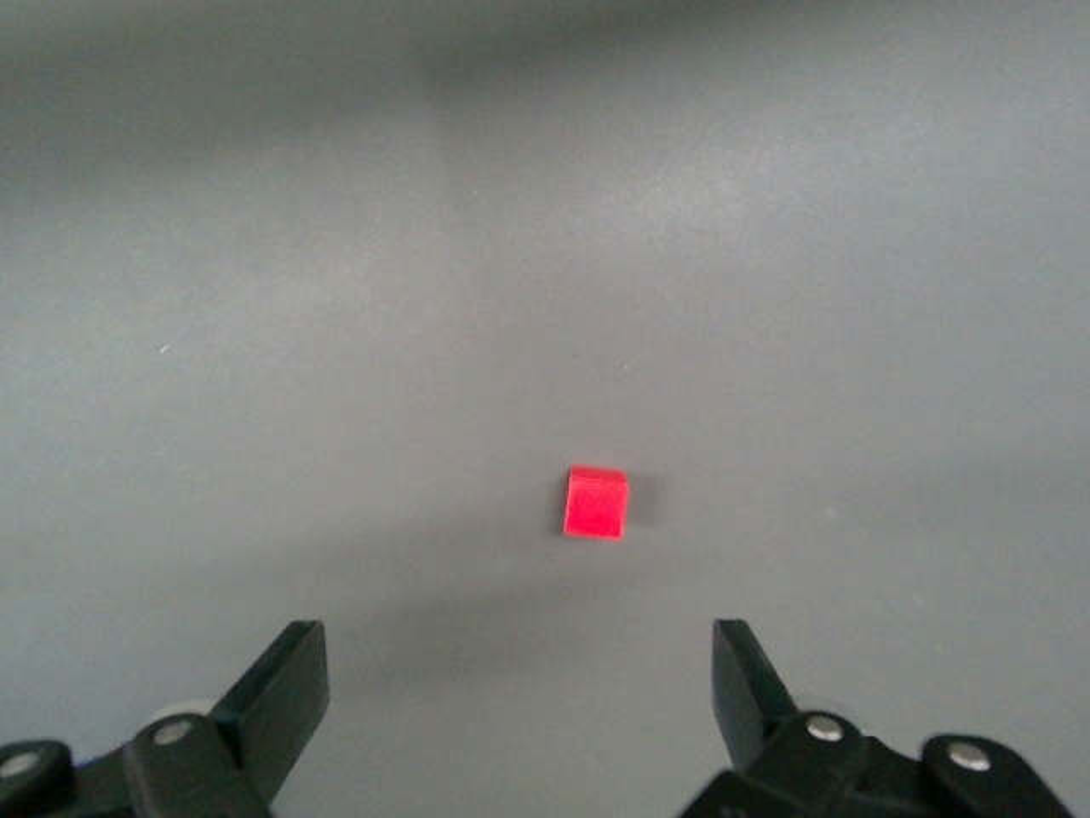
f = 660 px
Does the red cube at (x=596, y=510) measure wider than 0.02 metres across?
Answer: yes
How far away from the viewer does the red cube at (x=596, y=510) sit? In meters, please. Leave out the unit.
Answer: 0.408
